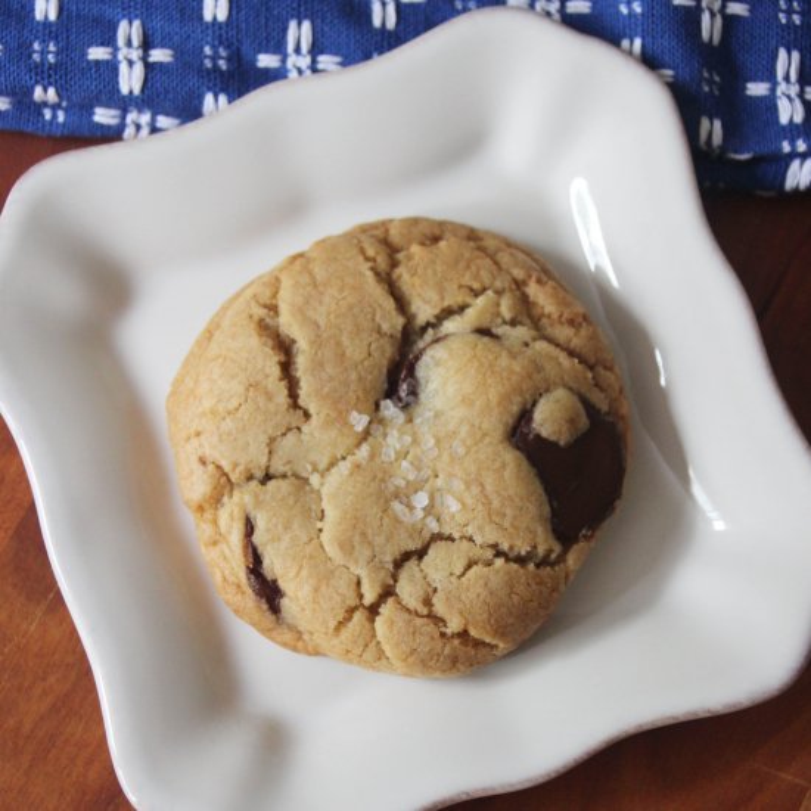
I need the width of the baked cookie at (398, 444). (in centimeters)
8.7 centimeters
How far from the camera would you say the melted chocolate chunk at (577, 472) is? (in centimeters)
30.4 centimeters
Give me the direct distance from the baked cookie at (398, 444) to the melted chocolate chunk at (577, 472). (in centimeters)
3.4 centimeters
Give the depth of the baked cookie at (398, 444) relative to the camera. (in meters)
0.304 meters
